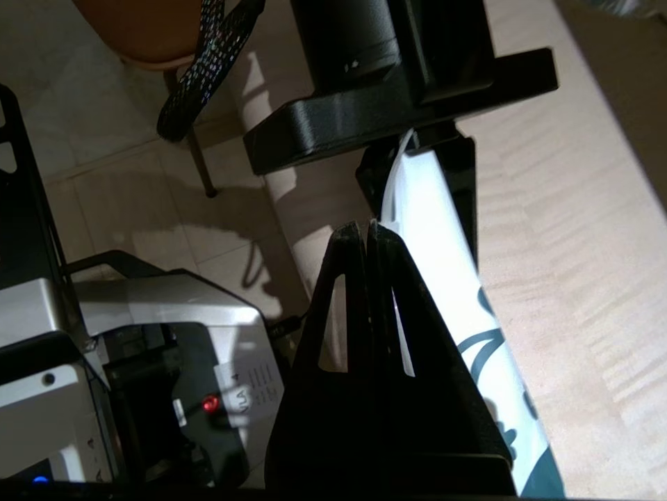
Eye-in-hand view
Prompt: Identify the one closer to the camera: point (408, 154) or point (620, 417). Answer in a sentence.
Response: Between point (408, 154) and point (620, 417), the one that comes first in depth is point (408, 154).

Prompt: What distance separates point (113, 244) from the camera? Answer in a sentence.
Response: The distance between the lens and point (113, 244) is 105.2 centimetres.

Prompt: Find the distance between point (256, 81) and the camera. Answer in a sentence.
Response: The picture puts point (256, 81) at a depth of 28.8 centimetres.

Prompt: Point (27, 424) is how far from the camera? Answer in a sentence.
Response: Along the camera's viewing axis, point (27, 424) is 31.0 centimetres out.

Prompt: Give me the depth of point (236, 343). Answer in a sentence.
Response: Looking through the camera, point (236, 343) is about 75.8 centimetres away.

